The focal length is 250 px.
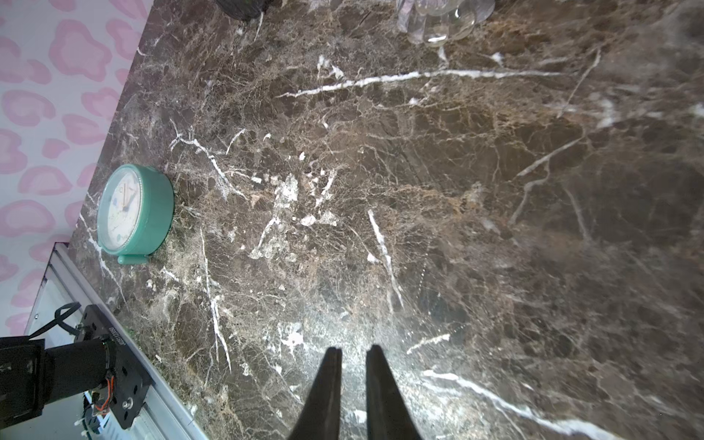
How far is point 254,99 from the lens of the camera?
32.1 cm

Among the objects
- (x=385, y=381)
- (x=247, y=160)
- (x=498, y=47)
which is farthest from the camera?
(x=247, y=160)

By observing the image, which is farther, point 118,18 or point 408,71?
point 118,18

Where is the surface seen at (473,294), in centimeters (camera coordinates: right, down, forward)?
(9.5, 5.3, 18.9)

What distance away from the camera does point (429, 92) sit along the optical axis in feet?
0.74

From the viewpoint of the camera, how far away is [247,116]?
0.32 metres

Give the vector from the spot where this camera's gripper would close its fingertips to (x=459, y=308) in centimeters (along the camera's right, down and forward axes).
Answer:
(8.5, 1.4, 9.7)

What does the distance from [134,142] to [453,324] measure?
0.56 m

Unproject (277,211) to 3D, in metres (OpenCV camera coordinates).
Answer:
(-0.081, -0.010, 0.280)

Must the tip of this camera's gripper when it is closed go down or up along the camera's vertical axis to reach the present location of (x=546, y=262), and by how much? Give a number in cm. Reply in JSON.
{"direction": "up", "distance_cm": 2.3}

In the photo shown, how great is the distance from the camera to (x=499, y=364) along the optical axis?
177 mm

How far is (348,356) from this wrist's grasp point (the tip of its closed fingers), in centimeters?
14.3

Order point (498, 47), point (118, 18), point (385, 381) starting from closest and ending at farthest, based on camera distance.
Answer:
point (385, 381)
point (498, 47)
point (118, 18)

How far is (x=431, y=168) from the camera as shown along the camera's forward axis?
21.5 centimetres

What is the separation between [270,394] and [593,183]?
12.69 inches

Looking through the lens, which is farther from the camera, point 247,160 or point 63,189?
point 63,189

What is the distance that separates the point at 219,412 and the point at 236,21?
479mm

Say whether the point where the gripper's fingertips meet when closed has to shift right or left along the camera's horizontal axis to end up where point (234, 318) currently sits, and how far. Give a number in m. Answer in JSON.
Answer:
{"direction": "left", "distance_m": 0.134}

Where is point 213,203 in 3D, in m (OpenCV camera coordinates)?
(-0.180, -0.021, 0.328)

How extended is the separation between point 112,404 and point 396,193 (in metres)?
0.47

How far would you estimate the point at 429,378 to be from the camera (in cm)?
19.4

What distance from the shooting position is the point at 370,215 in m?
0.23

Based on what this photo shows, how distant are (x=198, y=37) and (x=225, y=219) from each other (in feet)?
0.98

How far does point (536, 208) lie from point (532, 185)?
0.054 ft

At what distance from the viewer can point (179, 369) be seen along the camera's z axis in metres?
0.31

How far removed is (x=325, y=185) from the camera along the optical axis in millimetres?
258

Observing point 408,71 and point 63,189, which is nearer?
point 408,71
